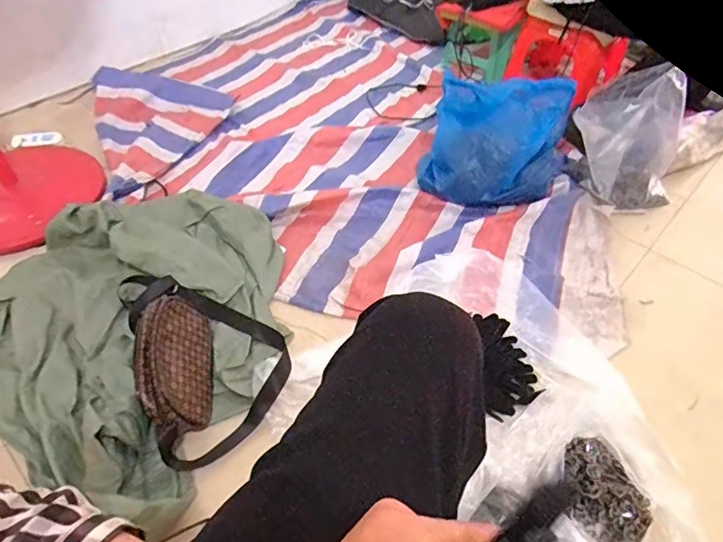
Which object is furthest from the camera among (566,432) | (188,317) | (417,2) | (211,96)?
(417,2)

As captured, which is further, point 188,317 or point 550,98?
point 550,98

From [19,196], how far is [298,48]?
111.0cm

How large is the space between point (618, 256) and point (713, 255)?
0.732 feet

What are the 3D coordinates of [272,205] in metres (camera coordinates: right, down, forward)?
(-0.220, -0.161, 1.202)

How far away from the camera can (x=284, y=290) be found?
41.35 inches

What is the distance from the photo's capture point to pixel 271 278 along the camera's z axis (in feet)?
3.490

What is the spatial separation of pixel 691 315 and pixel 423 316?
34.17 inches

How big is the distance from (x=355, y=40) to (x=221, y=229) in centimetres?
115.6

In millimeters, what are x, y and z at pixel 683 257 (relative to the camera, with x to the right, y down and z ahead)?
(745, -30, 1126)

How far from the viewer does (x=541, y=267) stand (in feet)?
3.589

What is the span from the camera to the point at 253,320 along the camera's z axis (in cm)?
96.9

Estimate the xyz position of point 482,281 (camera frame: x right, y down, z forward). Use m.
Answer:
(0.256, 0.022, 1.032)

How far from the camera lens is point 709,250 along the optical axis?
1.141 meters

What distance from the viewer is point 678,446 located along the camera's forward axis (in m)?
0.837

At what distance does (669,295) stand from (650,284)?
4.4cm

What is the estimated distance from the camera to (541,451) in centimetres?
74.7

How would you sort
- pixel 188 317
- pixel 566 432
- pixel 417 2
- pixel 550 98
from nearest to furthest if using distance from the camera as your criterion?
pixel 566 432 → pixel 188 317 → pixel 550 98 → pixel 417 2

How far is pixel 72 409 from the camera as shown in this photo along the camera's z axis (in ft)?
2.666

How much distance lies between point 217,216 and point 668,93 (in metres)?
1.063

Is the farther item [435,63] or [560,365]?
[435,63]

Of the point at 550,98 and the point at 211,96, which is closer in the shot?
the point at 550,98

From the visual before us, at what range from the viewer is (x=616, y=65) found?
5.192 ft
